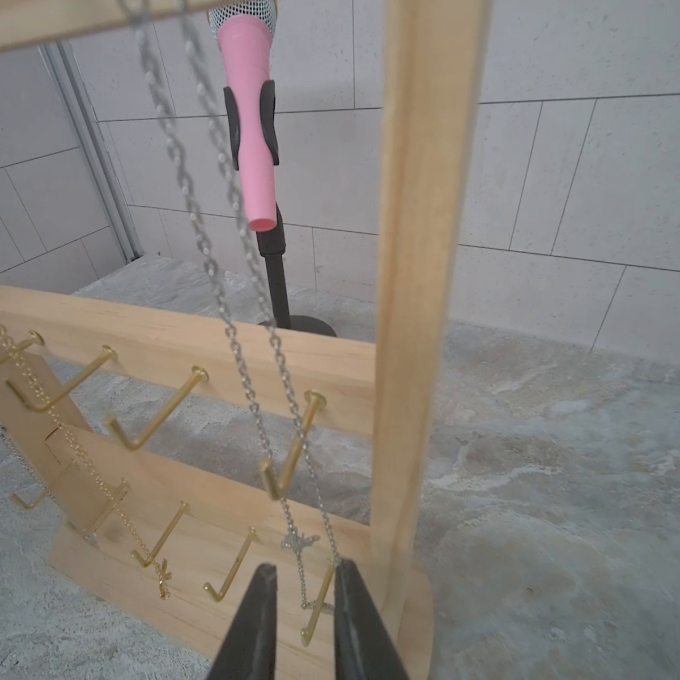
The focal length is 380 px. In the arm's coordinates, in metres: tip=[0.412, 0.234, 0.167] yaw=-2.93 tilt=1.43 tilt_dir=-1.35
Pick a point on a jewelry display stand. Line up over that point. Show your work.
Jewelry display stand: at (412, 295)
Spot straight below the gripper: below the image
Offset right in the image: about 0.026 m
Offset up in the image: about 0.014 m
Image right, in the arm's axes = (cos(yaw), sin(yaw)) = (cos(-2.93), sin(-2.93)) = (-0.978, -0.210)
Image up, in the arm's axes = (-sin(yaw), cos(yaw)) = (0.210, -0.978)
Move = offset right * image right + offset up * image up = 0.026 * (-0.978, -0.210) + 0.014 * (0.210, -0.978) = (-0.022, -0.019) m
Target = tip + move = (0.412, 0.234) + (-0.022, -0.019) = (0.390, 0.215) m
Distance to move = sqrt((-0.022)^2 + (-0.019)^2) = 0.029 m
Lined up before moving (within 0.02 m)? 0.029 >= 0.02, so no
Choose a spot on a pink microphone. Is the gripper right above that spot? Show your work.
Pink microphone: at (250, 118)
Spot straight below the gripper: below the image
Offset right in the image: about -0.030 m
Offset up in the image: about 0.254 m
Image right, in the arm's axes = (cos(yaw), sin(yaw)) = (cos(-2.93), sin(-2.93)) = (-0.978, -0.210)
Image up, in the arm's axes = (-sin(yaw), cos(yaw)) = (0.210, -0.978)
Move = offset right * image right + offset up * image up = -0.030 * (-0.978, -0.210) + 0.254 * (0.210, -0.978) = (0.083, -0.242) m
Target = tip + move = (0.412, 0.234) + (0.083, -0.242) = (0.495, -0.008) m
Distance to move = sqrt(0.083^2 + (-0.242)^2) = 0.256 m
Lined up (within 0.02 m)? 0.256 >= 0.02, so no
